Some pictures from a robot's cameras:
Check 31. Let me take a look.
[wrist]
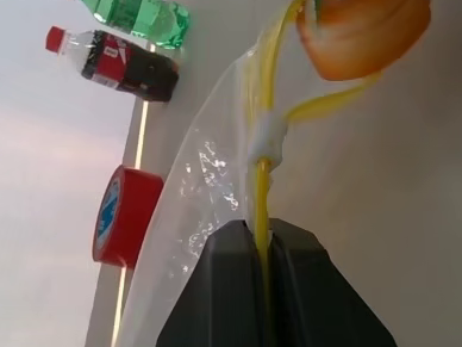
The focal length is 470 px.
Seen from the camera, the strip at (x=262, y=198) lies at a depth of 8.9 centimeters.
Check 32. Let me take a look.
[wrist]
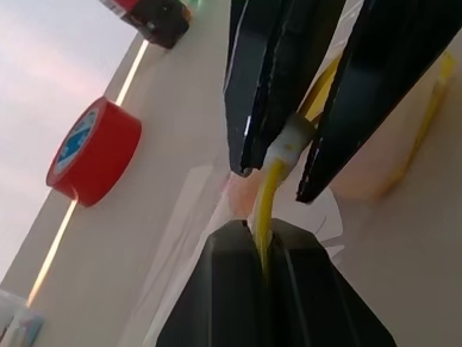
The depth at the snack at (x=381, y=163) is 20.4 centimeters.
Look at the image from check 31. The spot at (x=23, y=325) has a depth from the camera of 80.9 centimeters.
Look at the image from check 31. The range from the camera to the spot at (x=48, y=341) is 82.2 centimeters.
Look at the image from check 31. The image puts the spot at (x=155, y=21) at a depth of 61.5 centimeters.
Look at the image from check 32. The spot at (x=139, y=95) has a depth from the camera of 59.3 centimeters.
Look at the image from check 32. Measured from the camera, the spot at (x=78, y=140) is 51.0 centimeters away.
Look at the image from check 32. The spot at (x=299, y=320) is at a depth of 6.4 centimeters.
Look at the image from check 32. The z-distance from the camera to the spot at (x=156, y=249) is 33.3 centimeters.
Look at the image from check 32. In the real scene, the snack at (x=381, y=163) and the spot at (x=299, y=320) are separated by 15.2 centimeters, point to point.
